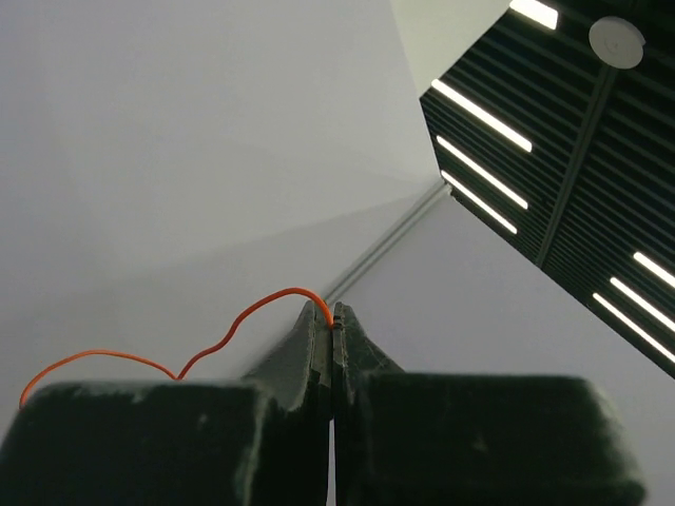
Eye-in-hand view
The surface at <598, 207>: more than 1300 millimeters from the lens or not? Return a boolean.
True
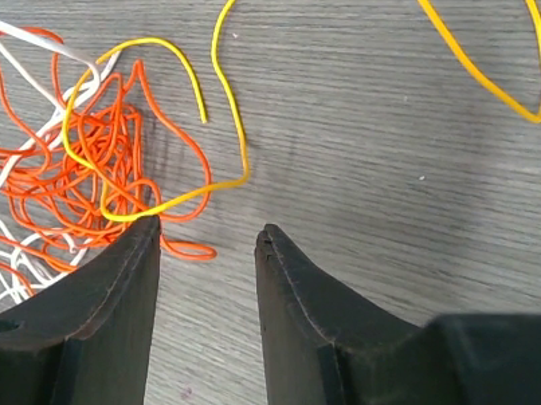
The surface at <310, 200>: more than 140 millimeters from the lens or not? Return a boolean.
True
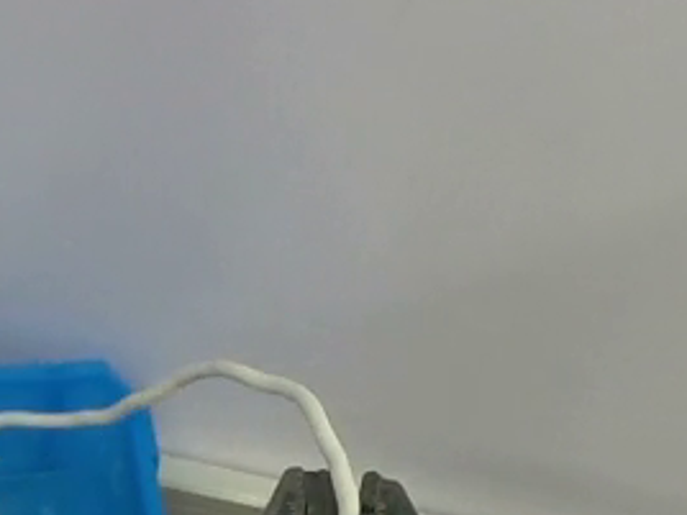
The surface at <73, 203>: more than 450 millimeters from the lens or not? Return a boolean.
True
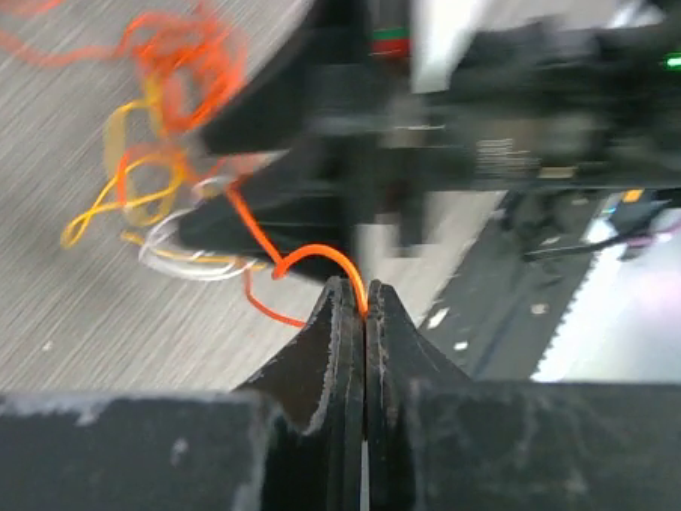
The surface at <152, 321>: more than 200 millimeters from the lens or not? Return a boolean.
True
